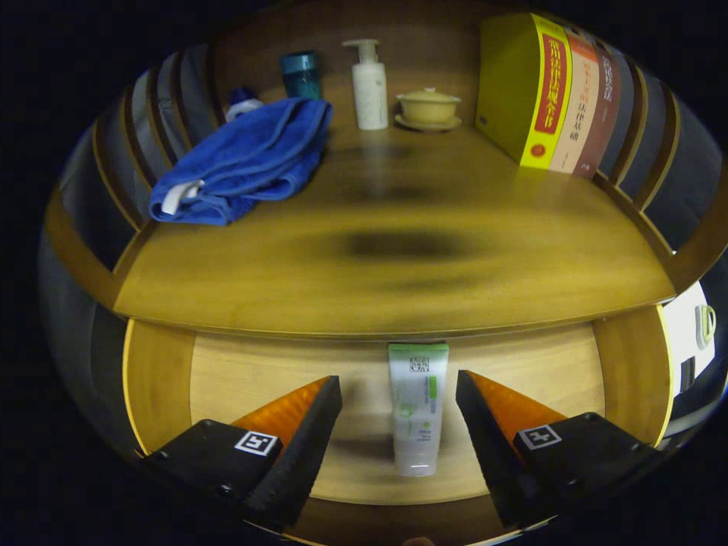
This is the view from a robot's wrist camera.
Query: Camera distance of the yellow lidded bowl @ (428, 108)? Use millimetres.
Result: I'd say 234 millimetres.
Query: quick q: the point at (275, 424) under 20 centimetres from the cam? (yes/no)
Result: Yes
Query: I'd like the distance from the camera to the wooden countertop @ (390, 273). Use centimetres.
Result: It's 13.5 centimetres away.
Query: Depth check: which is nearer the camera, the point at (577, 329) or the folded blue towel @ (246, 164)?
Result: It looks like the folded blue towel @ (246, 164) is nearer.
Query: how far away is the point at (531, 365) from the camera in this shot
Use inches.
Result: About 7.5 inches from the camera.
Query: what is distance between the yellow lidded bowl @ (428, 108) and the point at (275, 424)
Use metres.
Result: About 0.360 metres, straight-line.
